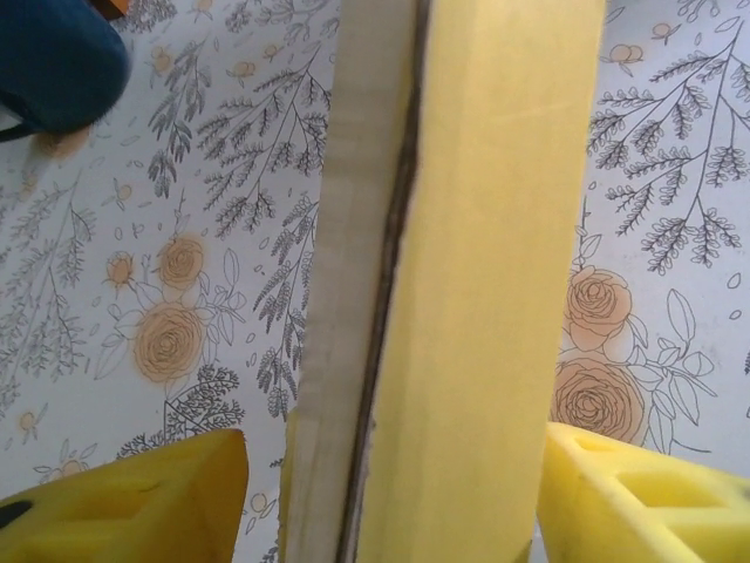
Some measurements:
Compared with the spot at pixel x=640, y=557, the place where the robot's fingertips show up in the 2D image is higher.
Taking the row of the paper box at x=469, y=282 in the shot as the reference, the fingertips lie below it.
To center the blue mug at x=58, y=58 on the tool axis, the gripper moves 17.8 cm left and 7.4 cm up.
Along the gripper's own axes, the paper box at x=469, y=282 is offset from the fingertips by 0.9 cm right, 4.8 cm up and 2.1 cm back.
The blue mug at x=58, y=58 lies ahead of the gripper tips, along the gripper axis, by 20.5 cm.
